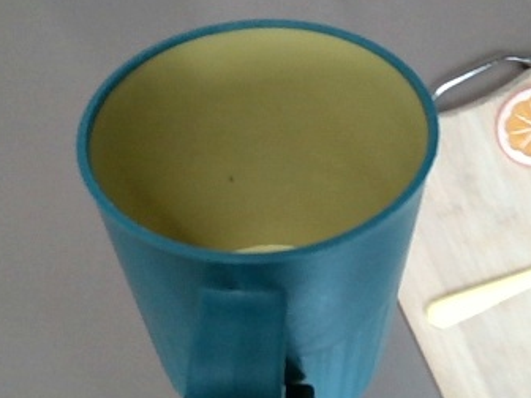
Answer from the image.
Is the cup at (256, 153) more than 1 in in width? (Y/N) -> Y
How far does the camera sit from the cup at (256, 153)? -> approx. 0.186 m
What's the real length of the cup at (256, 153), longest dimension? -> approx. 0.108 m
